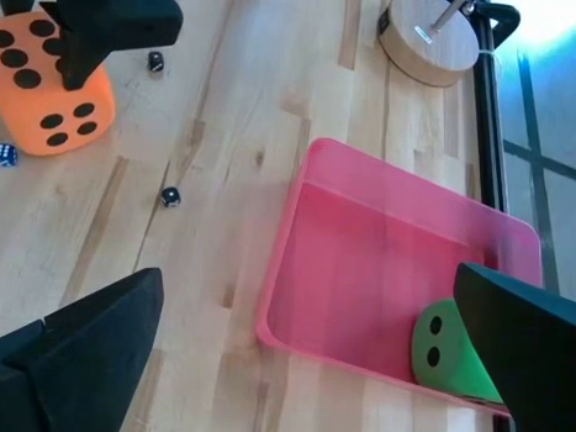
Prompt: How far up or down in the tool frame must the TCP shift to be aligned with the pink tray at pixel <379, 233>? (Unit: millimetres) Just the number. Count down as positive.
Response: 107

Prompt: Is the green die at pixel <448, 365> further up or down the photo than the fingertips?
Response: down

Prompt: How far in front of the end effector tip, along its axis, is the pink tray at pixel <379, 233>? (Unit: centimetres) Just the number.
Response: 29.7

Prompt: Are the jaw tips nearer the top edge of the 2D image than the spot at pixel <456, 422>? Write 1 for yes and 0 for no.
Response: 1

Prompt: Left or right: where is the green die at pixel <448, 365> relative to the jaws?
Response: right

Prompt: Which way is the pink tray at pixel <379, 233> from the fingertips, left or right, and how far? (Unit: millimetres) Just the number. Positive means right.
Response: 91

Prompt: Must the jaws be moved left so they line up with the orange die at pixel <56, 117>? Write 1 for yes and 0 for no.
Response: 1

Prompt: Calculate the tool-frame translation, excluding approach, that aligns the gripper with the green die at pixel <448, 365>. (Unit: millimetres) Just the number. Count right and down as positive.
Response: (126, 172)

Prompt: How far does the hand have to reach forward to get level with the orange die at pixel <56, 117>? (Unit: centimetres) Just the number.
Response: 22.2

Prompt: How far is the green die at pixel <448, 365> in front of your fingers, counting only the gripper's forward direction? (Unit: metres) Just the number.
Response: 0.172

